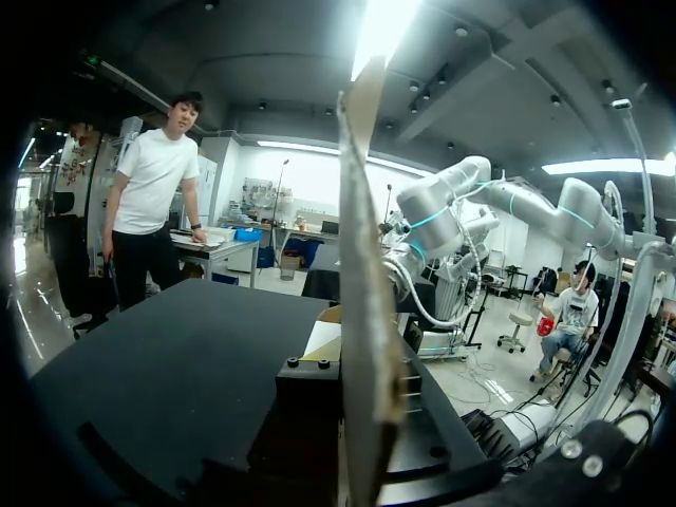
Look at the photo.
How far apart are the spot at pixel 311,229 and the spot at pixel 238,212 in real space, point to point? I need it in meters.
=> Roughly 1.558 meters
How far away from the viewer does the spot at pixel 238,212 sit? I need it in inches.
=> Roughly 158.6 inches
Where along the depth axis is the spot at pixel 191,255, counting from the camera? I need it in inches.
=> Roughly 42.6 inches
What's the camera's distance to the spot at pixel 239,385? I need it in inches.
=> Roughly 10.6 inches
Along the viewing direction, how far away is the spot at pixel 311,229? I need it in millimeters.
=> Roughly 4351 millimeters
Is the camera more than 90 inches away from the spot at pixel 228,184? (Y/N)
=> Y
